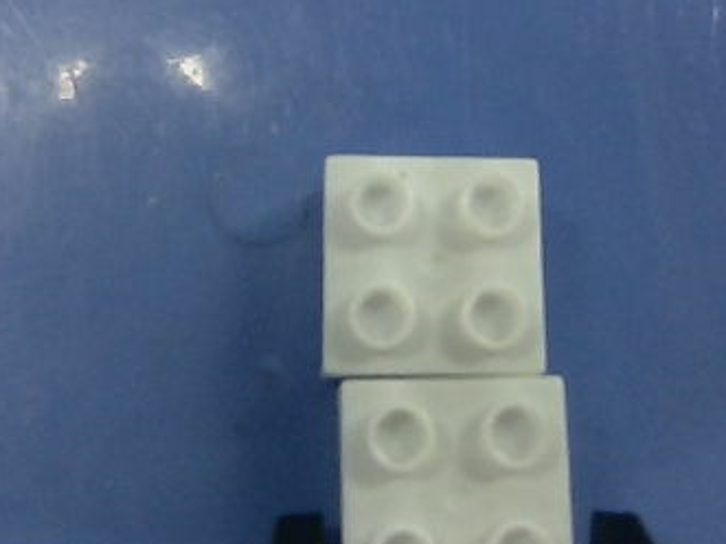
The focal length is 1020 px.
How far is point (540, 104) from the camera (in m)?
0.17
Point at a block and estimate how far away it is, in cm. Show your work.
Location: (457, 505)
Edge pixels: (344, 499), (569, 494)
Apparent size = √((569 − 344)² + (499 − 494)²) = 225 px
Physical size ≈ 3.1 cm
Depth = focal length × physical size / apparent size = 1020 × 3.1 / 225 = 14.1 cm
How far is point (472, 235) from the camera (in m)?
0.15
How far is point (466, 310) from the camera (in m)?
0.14
